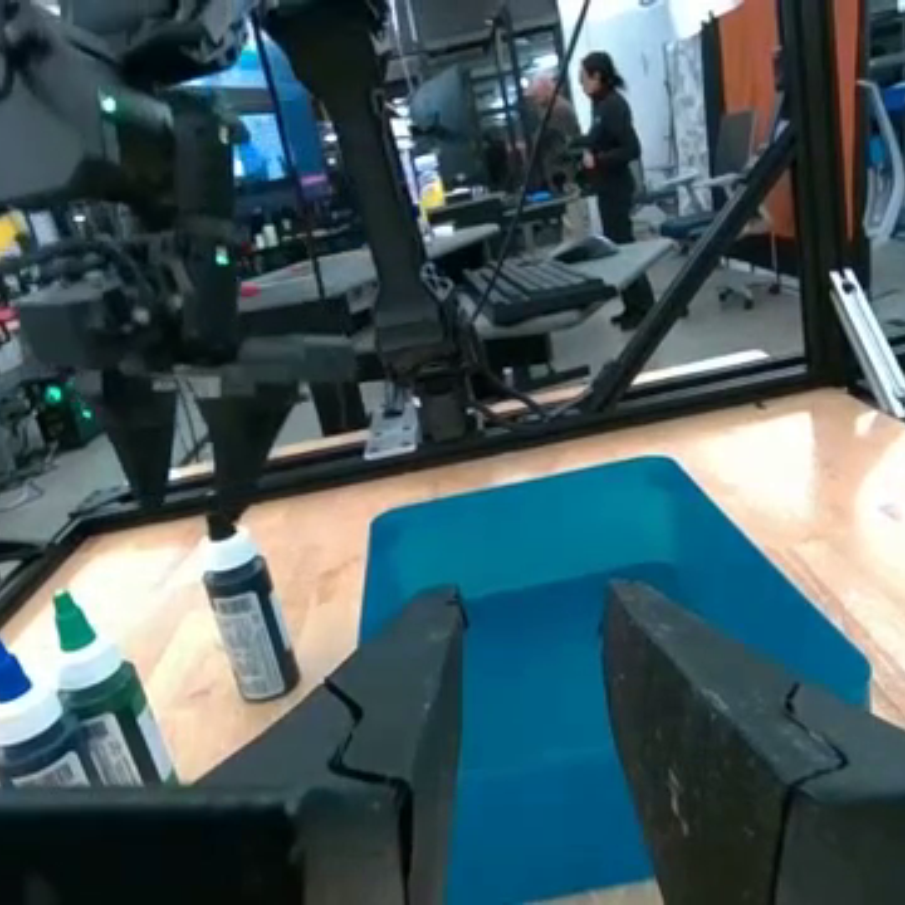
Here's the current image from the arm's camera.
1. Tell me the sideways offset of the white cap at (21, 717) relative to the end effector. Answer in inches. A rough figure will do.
7 inches left.
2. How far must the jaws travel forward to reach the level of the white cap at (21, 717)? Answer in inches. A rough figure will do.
6 inches.
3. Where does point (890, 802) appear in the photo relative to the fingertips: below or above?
Below.
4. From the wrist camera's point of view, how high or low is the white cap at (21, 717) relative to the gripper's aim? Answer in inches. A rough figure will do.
6 inches down.
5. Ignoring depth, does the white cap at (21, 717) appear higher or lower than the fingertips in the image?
Lower.
